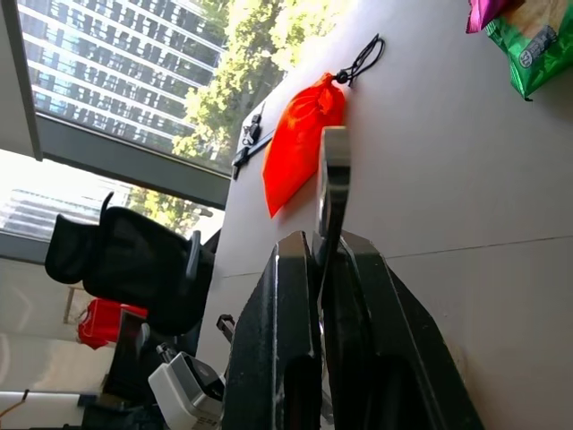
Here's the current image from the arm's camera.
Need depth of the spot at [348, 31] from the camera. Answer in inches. around 20.4 in
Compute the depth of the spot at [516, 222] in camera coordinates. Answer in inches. around 9.4 in
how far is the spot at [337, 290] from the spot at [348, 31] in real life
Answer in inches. around 21.3 in
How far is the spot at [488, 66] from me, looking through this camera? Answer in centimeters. around 28.8 cm
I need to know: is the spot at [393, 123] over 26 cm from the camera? yes
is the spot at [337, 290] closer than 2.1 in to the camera no
